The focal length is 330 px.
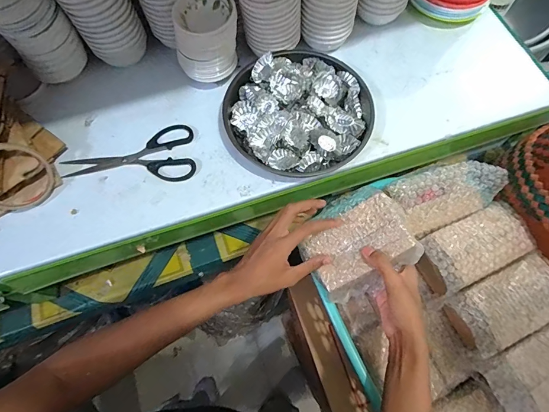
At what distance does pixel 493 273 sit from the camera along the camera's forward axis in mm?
464

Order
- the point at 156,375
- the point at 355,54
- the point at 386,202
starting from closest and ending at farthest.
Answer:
the point at 386,202, the point at 355,54, the point at 156,375

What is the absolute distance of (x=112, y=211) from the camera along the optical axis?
0.47 m

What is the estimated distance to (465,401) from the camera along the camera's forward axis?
46.8cm

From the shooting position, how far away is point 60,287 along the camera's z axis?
0.55m

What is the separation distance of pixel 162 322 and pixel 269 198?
0.21 metres

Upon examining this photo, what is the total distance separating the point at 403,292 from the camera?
0.41m

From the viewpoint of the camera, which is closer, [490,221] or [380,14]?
[490,221]

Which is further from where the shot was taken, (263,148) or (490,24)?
(490,24)

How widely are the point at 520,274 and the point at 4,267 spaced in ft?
2.28

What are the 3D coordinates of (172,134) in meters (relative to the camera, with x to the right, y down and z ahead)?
(-0.155, -0.108, 0.506)

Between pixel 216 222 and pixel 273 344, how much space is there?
109.7 centimetres

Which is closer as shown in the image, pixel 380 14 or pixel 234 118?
pixel 234 118

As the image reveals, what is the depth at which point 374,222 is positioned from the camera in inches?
17.33

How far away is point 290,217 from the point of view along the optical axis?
0.43 m

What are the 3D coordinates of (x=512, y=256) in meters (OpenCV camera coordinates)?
(0.338, 0.071, 0.469)

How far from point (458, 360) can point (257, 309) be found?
2.289ft

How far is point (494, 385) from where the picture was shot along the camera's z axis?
0.41m

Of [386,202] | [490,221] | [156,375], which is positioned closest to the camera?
[386,202]

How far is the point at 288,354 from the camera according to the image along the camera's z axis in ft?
4.51

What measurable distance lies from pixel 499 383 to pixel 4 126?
716mm

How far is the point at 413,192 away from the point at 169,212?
0.35 metres

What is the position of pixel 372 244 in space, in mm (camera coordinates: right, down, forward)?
(129, 51, 436)
